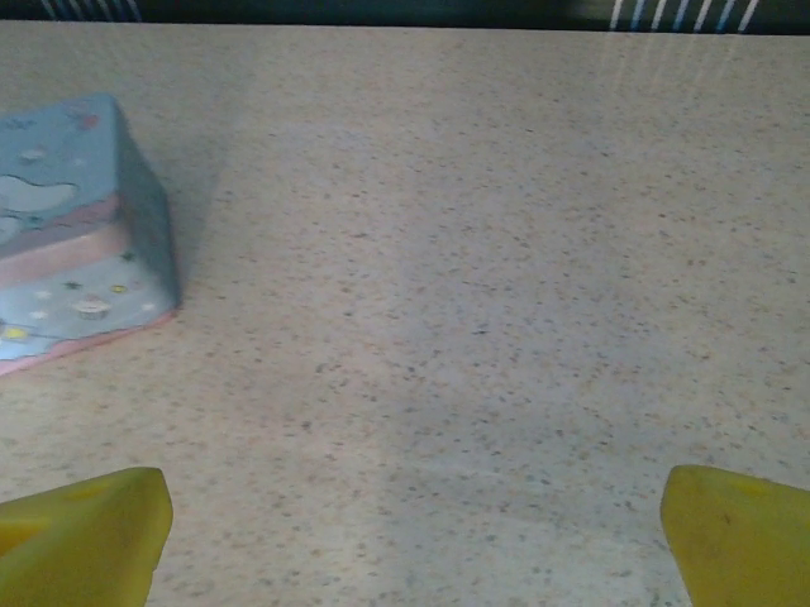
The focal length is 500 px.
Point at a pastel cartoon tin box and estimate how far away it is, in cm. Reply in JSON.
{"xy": [89, 275], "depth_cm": 24.0}
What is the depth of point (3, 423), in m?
0.252
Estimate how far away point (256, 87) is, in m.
0.433
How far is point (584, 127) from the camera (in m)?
0.368
